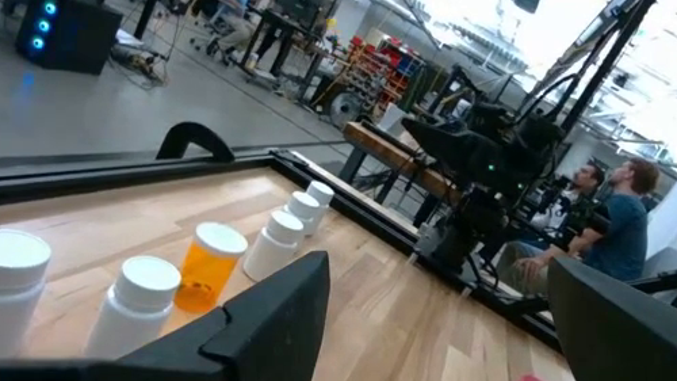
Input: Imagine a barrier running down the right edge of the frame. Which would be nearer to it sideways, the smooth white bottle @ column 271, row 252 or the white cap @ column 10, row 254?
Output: the smooth white bottle
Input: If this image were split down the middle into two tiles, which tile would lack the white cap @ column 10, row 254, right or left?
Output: right
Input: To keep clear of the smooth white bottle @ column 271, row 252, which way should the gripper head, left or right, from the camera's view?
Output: right
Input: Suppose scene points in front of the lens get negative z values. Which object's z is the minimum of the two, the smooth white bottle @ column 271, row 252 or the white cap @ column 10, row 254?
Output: the smooth white bottle
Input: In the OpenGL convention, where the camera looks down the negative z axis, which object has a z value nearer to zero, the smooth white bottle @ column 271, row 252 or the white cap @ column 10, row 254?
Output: the white cap
